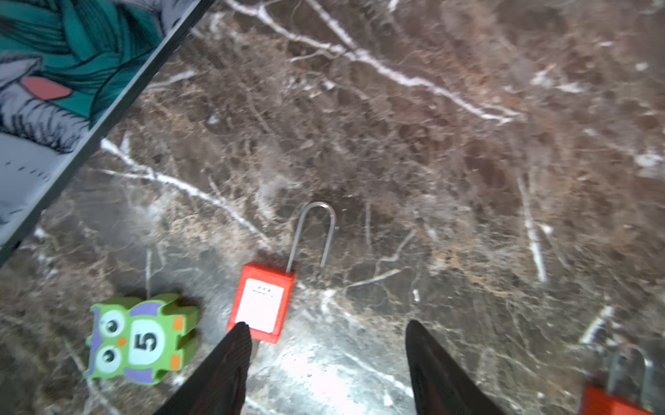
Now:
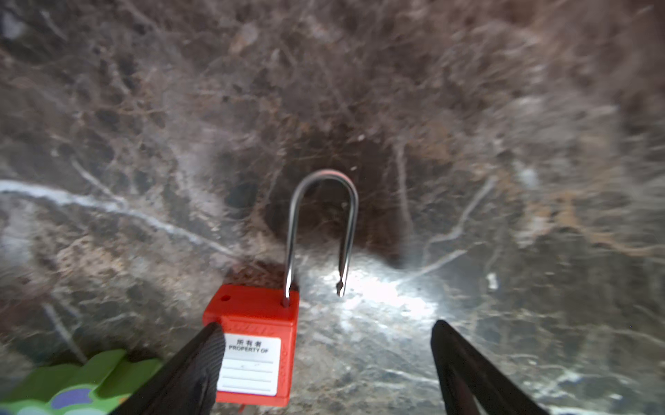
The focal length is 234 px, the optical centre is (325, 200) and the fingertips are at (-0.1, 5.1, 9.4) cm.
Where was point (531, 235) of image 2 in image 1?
[437, 269]
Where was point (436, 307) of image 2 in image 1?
[382, 307]
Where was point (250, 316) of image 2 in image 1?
[268, 271]
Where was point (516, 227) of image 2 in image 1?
[428, 262]
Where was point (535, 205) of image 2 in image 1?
[437, 251]
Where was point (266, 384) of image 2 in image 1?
[267, 324]
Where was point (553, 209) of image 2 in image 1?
[447, 255]
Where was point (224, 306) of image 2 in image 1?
[255, 264]
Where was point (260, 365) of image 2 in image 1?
[267, 307]
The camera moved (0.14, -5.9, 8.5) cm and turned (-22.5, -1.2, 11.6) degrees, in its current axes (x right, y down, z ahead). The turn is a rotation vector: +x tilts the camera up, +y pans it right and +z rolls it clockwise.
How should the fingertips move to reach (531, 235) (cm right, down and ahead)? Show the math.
In image 1: (437, 269)
Lens distortion: small
With the camera's turn undone = (437, 269) rotated by (22.5, 1.2, -11.6) degrees = (443, 152)
Parallax in x = 443 - 531 = -88 px
Pixels from centre = 443 - 325 = 118 px
Depth = (focal length * move right - pixels from centre * move ahead) / parallax = (234 * 0.14 - 118 * 8.5) / (-88) = (32.76 - 1003) / (-88) = -970.24 / (-88) = 11.0 cm
Right of the camera = (x - centre x) * depth / focal length = (531 - 325) * 11.0 / 234 = 9.7 cm
Down from the camera = (y - centre y) * depth / focal length = (235 - 200) * 11.0 / 234 = 1.6 cm
Offset = (right, down, depth) - fingertips = (9.7, 1.6, 11.0) - (-0.1, 5.1, 9.4) = (9.8, -3.5, 1.6) cm
Is that point where the fingertips would close? no
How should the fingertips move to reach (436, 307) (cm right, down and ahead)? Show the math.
In image 1: (382, 307)
Lens distortion: small
With the camera's turn undone = (382, 307) rotated by (22.5, 1.2, -11.6) degrees = (392, 197)
Parallax in y = 197 - 307 = -110 px
Pixels from centre = 197 - 200 = -3 px
Depth = (focal length * move down - pixels from centre * move ahead) / parallax = (234 * (-5.9) - (-3) * 8.5) / (-110) = (-1380.6 - (-25.5)) / (-110) = -1355.1 / (-110) = 12.3 cm
Right of the camera ~ 5.9 cm
Down from the camera ~ 5.3 cm
Offset = (right, down, depth) - fingertips = (5.9, 5.3, 12.3) - (-0.1, 5.1, 9.4) = (6.0, 0.2, 2.9) cm
Is that point where the fingertips would close? no
